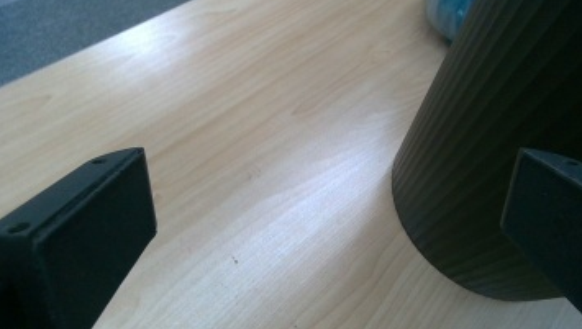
Prompt: How much is the distance from the surface at [222, 92] to the surface at [187, 123]?
Options: 35mm | 52mm | 16mm | 24mm
Response: 52mm

Prompt: Calculate the distance from the surface at [476, 262] to the surface at [115, 136].
Options: 188mm | 335mm
Response: 335mm

Prompt: Estimate the distance from the camera to the surface at [204, 108].
Options: 170mm | 816mm | 1787mm | 373mm
Response: 373mm

Prompt: distance between the surface at [204, 108] and the surface at [243, 77]?
Options: 58mm | 100mm
Response: 58mm

